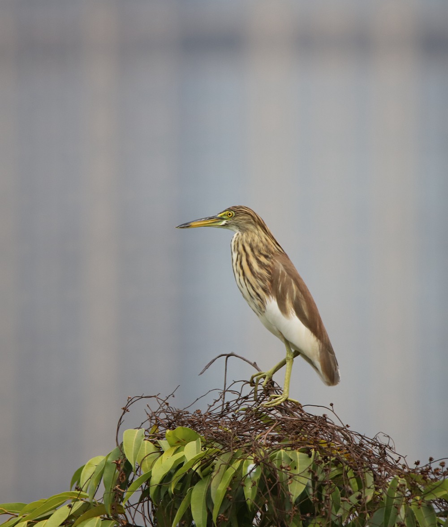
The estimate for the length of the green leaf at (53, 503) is 82 millimetres.
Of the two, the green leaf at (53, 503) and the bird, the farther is the bird.
